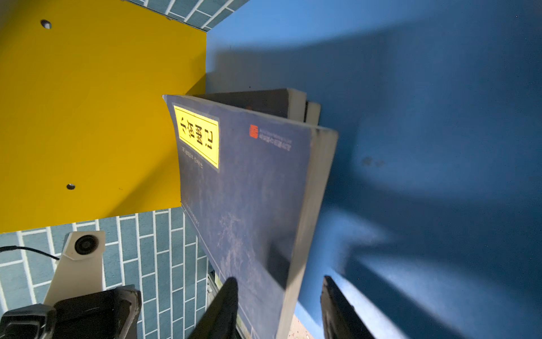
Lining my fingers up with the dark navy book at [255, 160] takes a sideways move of 0.010 meters left.
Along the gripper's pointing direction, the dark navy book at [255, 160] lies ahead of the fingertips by 0.026 meters.
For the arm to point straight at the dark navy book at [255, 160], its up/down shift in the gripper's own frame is 0.051 meters up.
